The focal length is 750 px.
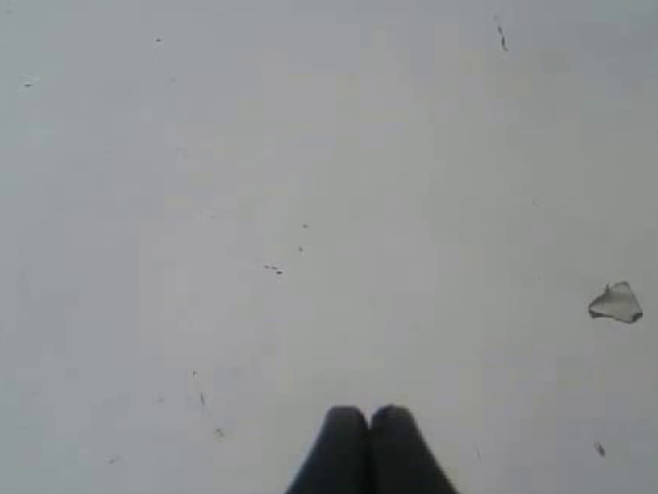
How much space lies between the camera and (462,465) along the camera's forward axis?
0.834 feet

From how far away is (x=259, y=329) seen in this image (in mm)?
303

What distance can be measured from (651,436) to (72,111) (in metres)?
0.334

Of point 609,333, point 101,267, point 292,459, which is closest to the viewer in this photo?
point 292,459

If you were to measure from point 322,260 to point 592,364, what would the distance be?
12.0 centimetres

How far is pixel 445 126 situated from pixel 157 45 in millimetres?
195

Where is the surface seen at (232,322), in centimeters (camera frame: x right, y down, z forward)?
(-3.9, 3.1, 30.6)

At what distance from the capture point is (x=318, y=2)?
51.2 cm

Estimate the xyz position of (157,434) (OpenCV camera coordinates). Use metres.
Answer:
(-0.061, 0.067, 0.269)

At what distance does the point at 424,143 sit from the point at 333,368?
0.152 meters

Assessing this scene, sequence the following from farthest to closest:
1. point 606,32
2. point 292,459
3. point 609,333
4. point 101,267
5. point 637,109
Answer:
point 606,32, point 637,109, point 101,267, point 609,333, point 292,459

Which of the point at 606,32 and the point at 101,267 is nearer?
the point at 101,267

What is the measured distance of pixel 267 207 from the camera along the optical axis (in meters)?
0.358

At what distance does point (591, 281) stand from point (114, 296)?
0.657ft

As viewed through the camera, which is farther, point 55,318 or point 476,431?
point 55,318

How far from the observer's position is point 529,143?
0.387m

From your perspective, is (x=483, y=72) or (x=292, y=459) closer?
(x=292, y=459)

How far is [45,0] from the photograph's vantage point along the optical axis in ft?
1.726

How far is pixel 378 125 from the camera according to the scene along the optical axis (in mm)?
405

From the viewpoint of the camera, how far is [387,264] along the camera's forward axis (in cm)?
32.7

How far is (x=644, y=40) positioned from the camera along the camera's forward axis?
45.7 centimetres

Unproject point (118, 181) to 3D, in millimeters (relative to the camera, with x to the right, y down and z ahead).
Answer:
(-103, -32, 377)

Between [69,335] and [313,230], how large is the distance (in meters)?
0.112
